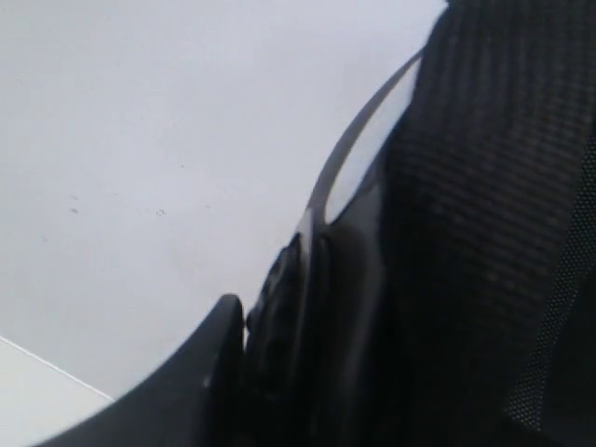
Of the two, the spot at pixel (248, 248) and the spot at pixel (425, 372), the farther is the spot at pixel (248, 248).
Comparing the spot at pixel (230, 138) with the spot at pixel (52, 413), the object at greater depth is the spot at pixel (52, 413).
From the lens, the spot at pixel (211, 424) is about 6.9 centimetres away.
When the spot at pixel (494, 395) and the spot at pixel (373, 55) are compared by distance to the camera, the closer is the spot at pixel (494, 395).
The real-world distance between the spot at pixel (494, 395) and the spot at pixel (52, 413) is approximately 108.0 centimetres.
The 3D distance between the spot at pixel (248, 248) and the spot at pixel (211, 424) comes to 61.8 centimetres.
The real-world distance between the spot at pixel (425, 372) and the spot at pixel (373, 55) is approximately 49.3 centimetres.
